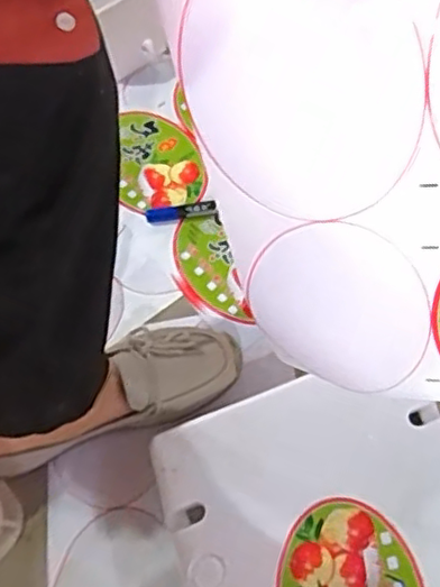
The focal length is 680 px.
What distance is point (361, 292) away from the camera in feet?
1.38

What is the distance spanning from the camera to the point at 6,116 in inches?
13.90

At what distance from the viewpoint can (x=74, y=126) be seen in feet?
1.20

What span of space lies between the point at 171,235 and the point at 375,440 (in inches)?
12.23

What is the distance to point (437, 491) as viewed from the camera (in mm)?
577

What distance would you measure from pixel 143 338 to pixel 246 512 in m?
0.18

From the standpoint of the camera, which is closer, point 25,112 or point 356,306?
point 25,112

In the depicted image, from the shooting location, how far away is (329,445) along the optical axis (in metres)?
0.61

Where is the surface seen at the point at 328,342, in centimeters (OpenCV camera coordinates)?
(7.5, 3.2, 46.5)

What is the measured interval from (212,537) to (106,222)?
0.28 m

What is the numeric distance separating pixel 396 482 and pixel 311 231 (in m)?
0.29

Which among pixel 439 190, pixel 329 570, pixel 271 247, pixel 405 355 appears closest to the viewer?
pixel 439 190

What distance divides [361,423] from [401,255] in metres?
0.26

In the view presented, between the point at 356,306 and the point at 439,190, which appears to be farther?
the point at 356,306

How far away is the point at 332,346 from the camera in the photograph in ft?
1.53

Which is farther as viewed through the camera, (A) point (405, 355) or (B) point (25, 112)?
(A) point (405, 355)

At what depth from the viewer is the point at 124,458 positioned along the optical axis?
0.66 m

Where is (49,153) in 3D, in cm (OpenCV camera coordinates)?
(-8.7, -7.6, 37.0)

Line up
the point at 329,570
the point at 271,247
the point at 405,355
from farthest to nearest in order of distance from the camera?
1. the point at 329,570
2. the point at 405,355
3. the point at 271,247

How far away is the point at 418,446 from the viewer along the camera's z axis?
0.59 m

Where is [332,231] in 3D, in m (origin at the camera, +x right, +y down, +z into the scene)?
(0.067, -0.037, 0.389)

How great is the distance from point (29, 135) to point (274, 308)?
185mm

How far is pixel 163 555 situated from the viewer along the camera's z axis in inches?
24.88
